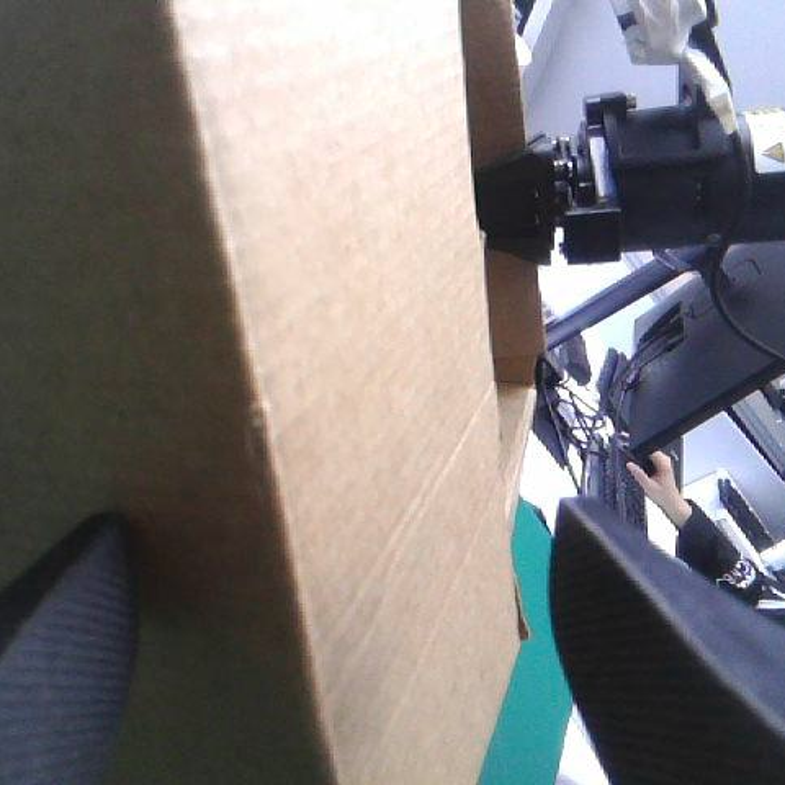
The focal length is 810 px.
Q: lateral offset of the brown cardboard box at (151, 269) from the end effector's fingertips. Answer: 0.9 inches left.
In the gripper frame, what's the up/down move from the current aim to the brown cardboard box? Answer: 1.8 inches up.
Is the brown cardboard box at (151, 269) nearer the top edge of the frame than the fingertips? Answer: Yes.
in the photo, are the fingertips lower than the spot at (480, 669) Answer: No.
